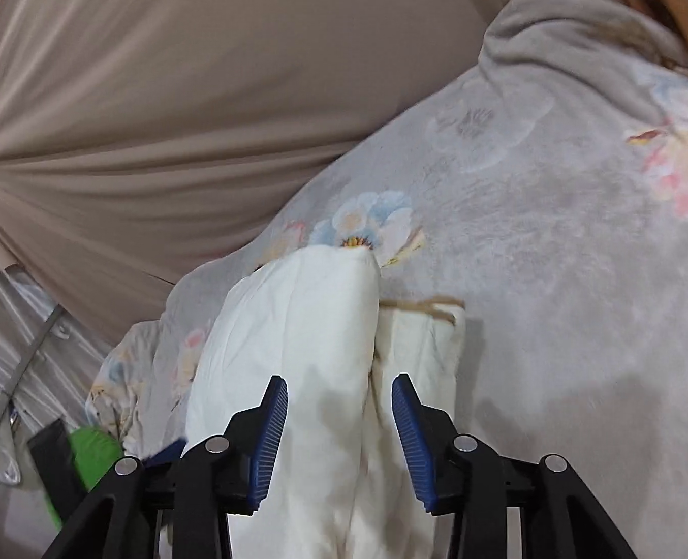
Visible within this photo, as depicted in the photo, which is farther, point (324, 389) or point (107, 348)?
point (107, 348)

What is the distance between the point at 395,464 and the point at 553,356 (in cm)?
12.1

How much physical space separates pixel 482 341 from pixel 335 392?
12.6cm

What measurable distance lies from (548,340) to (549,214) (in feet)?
0.38

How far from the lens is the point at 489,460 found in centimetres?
6.3

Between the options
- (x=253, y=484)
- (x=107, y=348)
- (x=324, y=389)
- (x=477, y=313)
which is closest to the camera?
(x=253, y=484)

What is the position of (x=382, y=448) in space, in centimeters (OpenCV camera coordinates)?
(1.9, 8.0, 13.6)

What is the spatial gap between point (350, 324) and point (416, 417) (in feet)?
0.25

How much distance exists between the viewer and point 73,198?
53.1 centimetres

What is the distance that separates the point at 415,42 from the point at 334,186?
0.30 meters

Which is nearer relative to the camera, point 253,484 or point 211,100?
point 253,484

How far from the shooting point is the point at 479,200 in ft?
0.96

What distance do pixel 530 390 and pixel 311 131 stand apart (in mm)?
534

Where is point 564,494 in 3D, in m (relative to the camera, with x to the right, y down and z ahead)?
(0.053, 0.049, 0.047)

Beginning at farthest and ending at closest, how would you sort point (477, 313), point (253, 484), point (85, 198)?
point (85, 198)
point (477, 313)
point (253, 484)

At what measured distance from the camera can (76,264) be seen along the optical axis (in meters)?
0.68

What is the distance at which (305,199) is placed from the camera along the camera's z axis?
571 millimetres

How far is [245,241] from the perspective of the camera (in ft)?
2.36

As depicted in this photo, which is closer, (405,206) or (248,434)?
(248,434)

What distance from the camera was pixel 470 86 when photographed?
0.40 metres

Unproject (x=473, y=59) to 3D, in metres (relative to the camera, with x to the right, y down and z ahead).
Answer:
(0.230, -0.396, 0.426)

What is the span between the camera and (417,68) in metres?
0.45

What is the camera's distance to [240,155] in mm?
557
